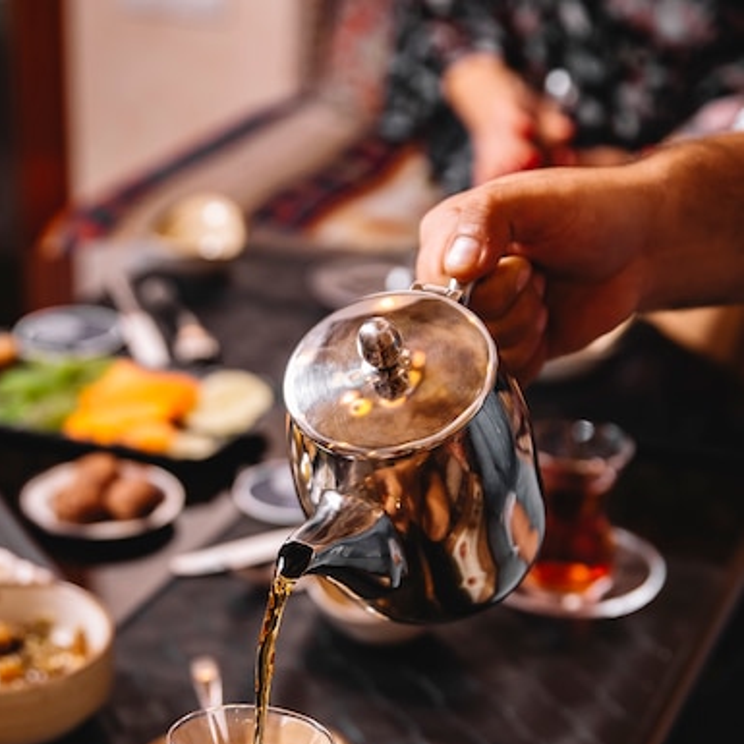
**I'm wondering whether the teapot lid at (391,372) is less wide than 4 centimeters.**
no

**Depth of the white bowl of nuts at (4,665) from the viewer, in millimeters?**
1088

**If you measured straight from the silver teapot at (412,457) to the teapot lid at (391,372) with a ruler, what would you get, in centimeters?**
3.3

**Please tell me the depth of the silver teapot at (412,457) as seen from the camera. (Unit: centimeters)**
84.2

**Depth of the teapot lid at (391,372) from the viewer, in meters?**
0.834

